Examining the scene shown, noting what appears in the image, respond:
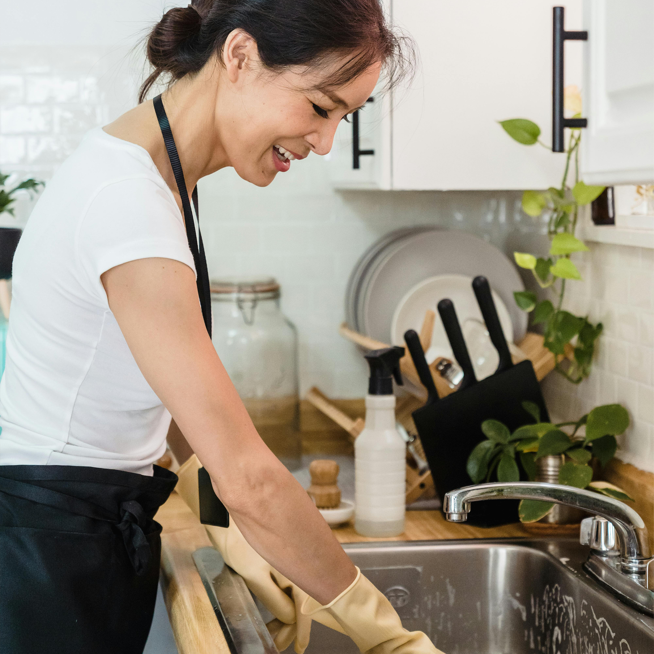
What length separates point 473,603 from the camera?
1153 mm

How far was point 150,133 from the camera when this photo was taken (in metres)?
0.78

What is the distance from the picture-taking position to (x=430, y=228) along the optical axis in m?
1.74

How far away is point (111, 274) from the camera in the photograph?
2.13 ft

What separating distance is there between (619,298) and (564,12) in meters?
0.50

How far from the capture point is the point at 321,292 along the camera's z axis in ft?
5.82

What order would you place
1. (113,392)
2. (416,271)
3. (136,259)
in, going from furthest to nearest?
1. (416,271)
2. (113,392)
3. (136,259)

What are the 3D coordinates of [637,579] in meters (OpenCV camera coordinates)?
(0.39, 0.32, 0.94)

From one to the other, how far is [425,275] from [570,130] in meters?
0.45

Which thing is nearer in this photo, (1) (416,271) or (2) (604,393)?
(2) (604,393)

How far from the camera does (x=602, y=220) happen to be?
1339 millimetres

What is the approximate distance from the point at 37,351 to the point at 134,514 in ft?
0.68

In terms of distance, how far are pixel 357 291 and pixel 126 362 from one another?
3.25ft

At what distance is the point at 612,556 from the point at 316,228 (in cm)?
101

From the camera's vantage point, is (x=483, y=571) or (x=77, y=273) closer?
(x=77, y=273)

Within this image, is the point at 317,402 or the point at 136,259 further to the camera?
the point at 317,402

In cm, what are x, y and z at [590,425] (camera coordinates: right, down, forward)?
(43, 16, 122)

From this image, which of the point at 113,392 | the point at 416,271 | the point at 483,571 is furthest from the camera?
the point at 416,271

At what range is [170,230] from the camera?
2.15 ft

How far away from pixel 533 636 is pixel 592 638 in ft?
0.47

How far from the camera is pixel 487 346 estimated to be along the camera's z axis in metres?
1.54

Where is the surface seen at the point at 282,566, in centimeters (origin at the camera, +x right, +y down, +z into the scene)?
(-4, 23, 72)

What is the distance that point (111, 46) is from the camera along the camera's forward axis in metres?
1.61
